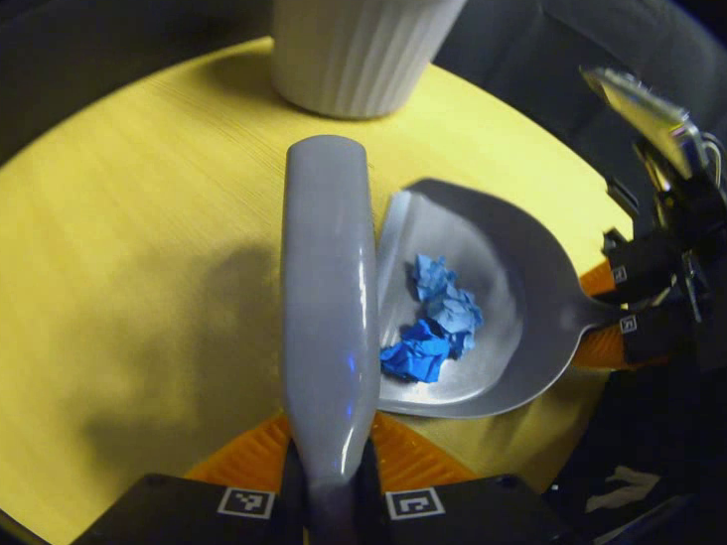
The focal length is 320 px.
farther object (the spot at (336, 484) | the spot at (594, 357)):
The spot at (594, 357)
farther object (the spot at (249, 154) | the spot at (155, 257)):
The spot at (249, 154)
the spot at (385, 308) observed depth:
23 cm
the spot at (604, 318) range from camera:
20 cm
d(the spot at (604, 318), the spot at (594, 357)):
4 cm
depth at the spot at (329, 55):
23 cm
